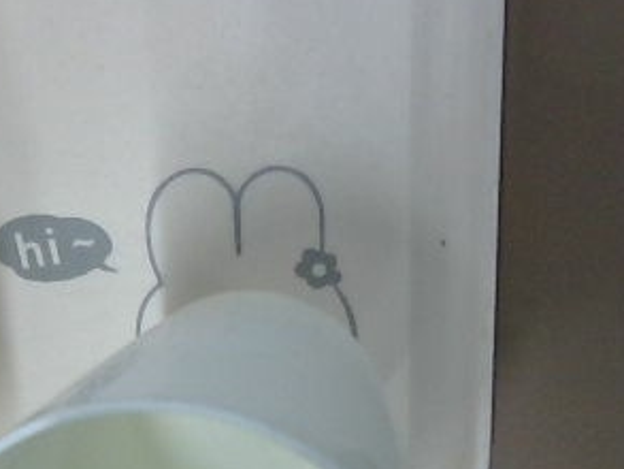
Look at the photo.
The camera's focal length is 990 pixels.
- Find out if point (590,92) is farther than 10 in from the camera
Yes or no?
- No
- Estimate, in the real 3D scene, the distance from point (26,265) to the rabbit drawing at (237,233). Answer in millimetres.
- 52 mm
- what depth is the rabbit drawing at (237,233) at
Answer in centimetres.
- 23.3 cm
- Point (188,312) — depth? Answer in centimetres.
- 22.3 cm
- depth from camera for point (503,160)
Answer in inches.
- 8.9 in
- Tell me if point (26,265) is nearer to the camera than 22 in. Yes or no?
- Yes
